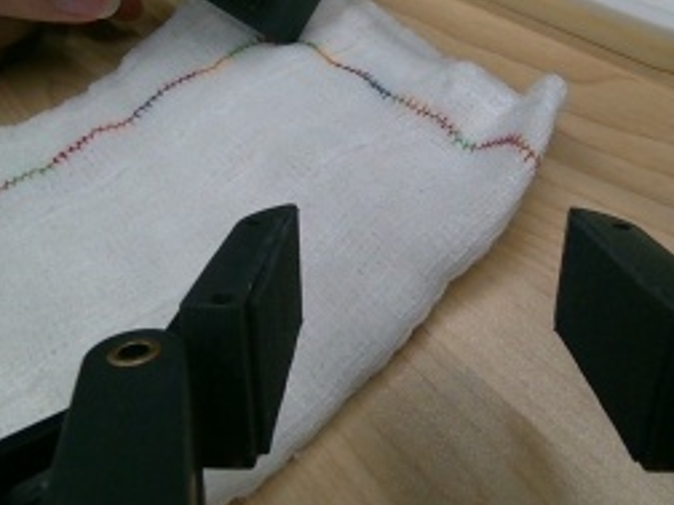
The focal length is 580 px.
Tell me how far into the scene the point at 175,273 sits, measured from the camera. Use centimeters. 14.6 centimetres.
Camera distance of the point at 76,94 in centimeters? 20.5 centimetres.
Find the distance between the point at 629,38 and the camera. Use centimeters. 17.7 centimetres.
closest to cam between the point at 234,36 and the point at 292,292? The point at 292,292.
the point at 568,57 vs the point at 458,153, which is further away The point at 568,57.
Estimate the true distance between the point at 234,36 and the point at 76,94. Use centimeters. 5.8 centimetres.
